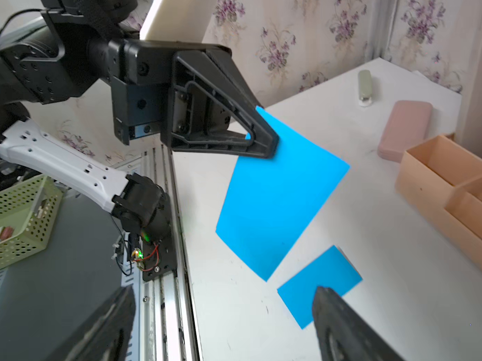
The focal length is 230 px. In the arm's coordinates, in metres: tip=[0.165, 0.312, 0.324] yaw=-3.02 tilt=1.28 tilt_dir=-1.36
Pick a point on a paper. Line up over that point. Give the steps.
Paper: at (280, 189)
Going straight down, the gripper lands: below the image
Gap right in the image ≈ 0.034 m
Gap up in the image ≈ 0.062 m
Image right, in the arm's axes = (cos(yaw), sin(yaw)) = (cos(-3.02), sin(-3.02)) = (-0.993, -0.121)
Image up, in the arm's axes = (-sin(yaw), cos(yaw)) = (0.121, -0.993)
Move = gap right * image right + gap up * image up = 0.034 * (-0.993, -0.121) + 0.062 * (0.121, -0.993) = (-0.026, -0.066) m
Target = tip + move = (0.165, 0.312) + (-0.026, -0.066) = (0.139, 0.246) m
Length of the move = sqrt((-0.026)^2 + (-0.066)^2) = 0.071 m
Lined up to begin with (within 0.02 m)? 0.071 >= 0.02, so no
